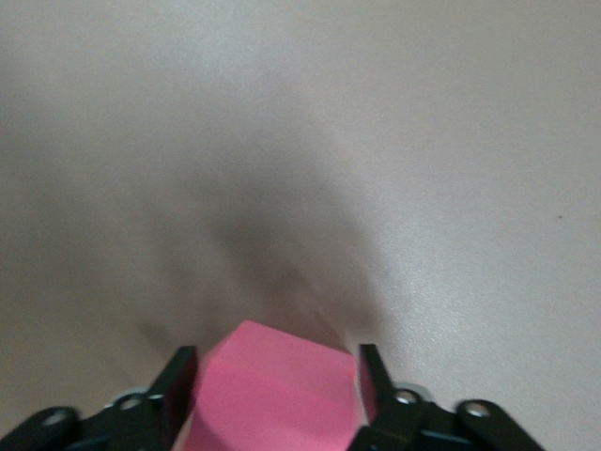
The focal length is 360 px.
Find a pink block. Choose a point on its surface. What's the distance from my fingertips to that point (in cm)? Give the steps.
Where the fingertips would meet: at (278, 359), depth ≈ 16.4 cm
Pink block: at (276, 390), depth ≈ 12.0 cm
Ahead = object depth - fingertip depth = 12.0 - 16.4 = -4.4 cm
Right of the fingertips ≈ 0.2 cm
Down from the fingertips ≈ -0.5 cm
Straight-line distance = √(ahead² + right² + down²) = √((-4.4)² + 0.2² + (-0.5)²) = 4.4 cm
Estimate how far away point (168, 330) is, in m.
0.19
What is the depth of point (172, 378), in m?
0.13
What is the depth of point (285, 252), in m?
0.19
